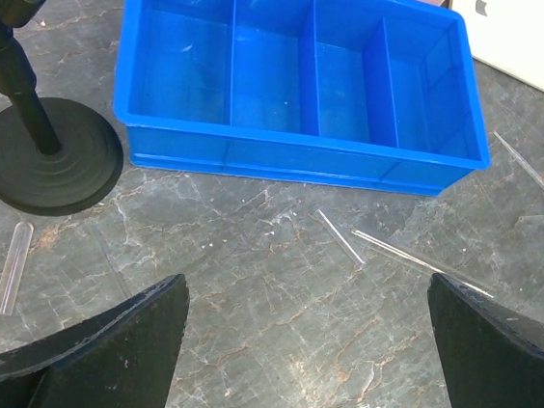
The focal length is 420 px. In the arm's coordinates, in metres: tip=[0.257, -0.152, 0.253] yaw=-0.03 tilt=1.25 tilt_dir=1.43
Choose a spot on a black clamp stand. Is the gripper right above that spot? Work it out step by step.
Black clamp stand: pixel (49, 149)
Going straight down, the gripper lands at: (228, 345)
Gap right in the image ~ -0.160 m
Gap up in the image ~ 0.152 m
Image right, in the arm's axes = (cos(yaw), sin(yaw)) = (cos(-0.03), sin(-0.03)) = (1.000, -0.030)
Image up, in the arm's axes = (-sin(yaw), cos(yaw)) = (0.030, 1.000)
Move = gap right * image right + gap up * image up = -0.160 * (1.000, -0.030) + 0.152 * (0.030, 1.000) = (-0.155, 0.157) m
New position = tip + move = (0.257, -0.152) + (-0.155, 0.157) = (0.102, 0.005) m
Length of the move = sqrt((-0.155)**2 + 0.157**2) = 0.221 m
Lined up (within 0.02 m)? 0.221 >= 0.02, so no
